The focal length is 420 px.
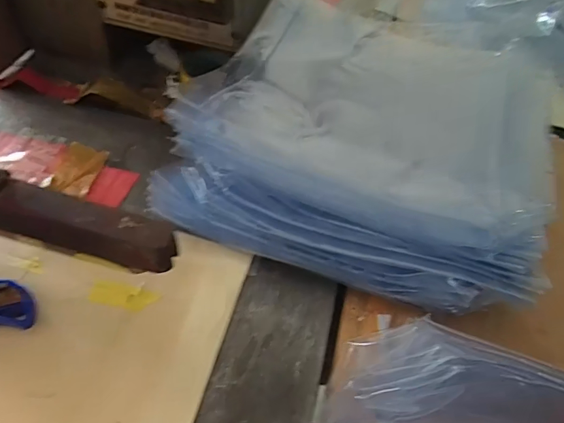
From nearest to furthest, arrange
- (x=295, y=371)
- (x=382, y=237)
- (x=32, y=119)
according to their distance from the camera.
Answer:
(x=295, y=371)
(x=382, y=237)
(x=32, y=119)

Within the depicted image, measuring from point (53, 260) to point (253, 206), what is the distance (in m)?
0.172

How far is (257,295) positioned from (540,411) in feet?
0.723

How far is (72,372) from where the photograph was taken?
0.293m

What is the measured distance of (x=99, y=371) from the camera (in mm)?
297

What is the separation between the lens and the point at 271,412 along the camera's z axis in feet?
0.962

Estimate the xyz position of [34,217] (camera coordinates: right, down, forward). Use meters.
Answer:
(-0.163, 0.004, 0.283)

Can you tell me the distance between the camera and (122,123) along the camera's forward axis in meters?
0.480

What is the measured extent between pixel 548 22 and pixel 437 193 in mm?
494

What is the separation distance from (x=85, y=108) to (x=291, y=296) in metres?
0.324

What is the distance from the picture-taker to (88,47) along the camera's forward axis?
0.513 meters

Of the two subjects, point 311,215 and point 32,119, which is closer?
point 311,215

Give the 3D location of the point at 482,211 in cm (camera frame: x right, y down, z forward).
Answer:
(15.7, 0.0, 32.3)

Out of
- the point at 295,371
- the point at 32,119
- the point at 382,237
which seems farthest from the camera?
the point at 32,119

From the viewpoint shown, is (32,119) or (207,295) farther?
(32,119)

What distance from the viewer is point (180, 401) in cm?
28.9

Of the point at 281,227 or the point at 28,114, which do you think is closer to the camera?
the point at 281,227

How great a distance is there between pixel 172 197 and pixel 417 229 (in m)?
0.209

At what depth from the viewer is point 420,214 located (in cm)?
33.6

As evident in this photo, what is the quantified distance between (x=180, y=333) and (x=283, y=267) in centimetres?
10.4

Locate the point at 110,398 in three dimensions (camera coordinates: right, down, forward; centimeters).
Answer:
(-11.7, 12.9, 28.6)

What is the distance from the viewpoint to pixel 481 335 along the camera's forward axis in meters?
0.367

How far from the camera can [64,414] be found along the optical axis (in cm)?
27.6
